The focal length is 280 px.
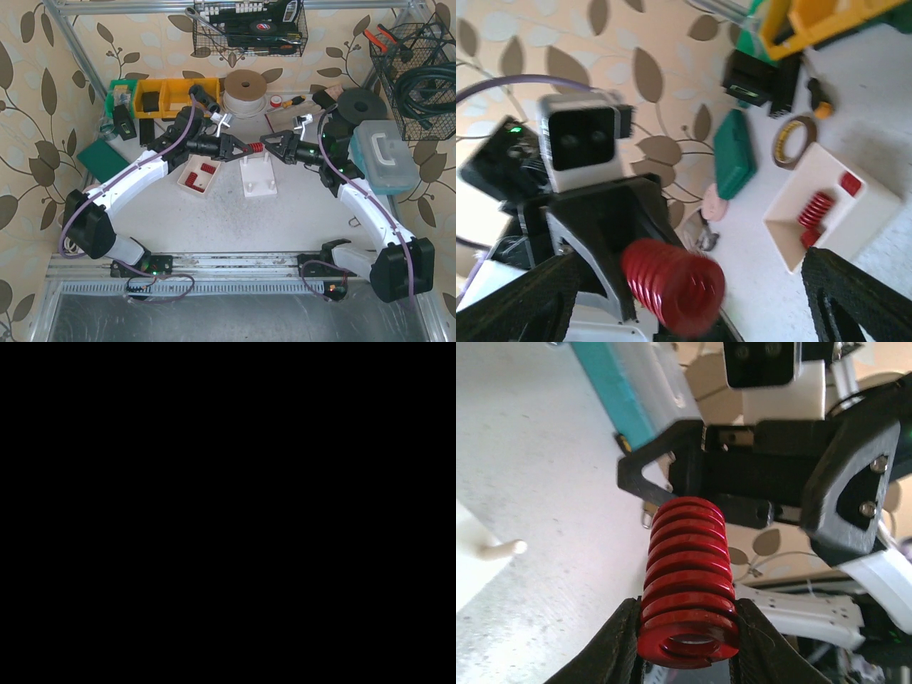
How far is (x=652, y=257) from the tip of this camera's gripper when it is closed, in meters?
0.013

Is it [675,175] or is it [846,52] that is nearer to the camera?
[846,52]

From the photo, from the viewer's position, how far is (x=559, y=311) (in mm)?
85

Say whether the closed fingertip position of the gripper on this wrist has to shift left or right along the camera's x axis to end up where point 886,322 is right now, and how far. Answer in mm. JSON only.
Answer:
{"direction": "right", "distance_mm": 41}

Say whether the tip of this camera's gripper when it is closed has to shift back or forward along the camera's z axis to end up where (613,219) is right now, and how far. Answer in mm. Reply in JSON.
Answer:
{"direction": "forward", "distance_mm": 72}

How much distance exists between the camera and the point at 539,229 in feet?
0.508

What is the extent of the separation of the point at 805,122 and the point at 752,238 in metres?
0.248

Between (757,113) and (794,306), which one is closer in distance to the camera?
(794,306)

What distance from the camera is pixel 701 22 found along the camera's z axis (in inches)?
30.63

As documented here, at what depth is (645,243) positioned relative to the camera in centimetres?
11.6

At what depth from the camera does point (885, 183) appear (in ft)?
1.104

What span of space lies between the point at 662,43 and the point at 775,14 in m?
0.302

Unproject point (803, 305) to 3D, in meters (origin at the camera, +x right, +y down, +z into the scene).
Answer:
(0.176, 0.197, 0.398)

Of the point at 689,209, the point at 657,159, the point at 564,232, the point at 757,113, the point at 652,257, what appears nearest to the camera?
the point at 652,257

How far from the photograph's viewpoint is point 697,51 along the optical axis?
2.567 ft

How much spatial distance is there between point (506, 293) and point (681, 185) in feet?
2.500

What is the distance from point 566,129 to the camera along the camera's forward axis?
151 millimetres

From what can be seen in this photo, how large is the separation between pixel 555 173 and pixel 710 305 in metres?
0.116

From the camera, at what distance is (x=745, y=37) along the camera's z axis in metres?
0.716

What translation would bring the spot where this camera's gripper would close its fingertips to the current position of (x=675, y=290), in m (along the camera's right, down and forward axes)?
(-0.003, 0.007, -0.004)

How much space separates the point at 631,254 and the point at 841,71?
1.610 feet

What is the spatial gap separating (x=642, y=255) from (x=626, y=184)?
0.072 m

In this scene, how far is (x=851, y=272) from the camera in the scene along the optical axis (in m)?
0.071

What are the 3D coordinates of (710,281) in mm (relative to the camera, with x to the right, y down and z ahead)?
(10, 39, 96)

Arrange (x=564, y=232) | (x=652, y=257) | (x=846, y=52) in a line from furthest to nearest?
1. (x=846, y=52)
2. (x=564, y=232)
3. (x=652, y=257)

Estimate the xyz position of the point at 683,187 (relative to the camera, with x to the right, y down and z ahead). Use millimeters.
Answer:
(5, 53, 829)

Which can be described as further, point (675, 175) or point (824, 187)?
point (675, 175)
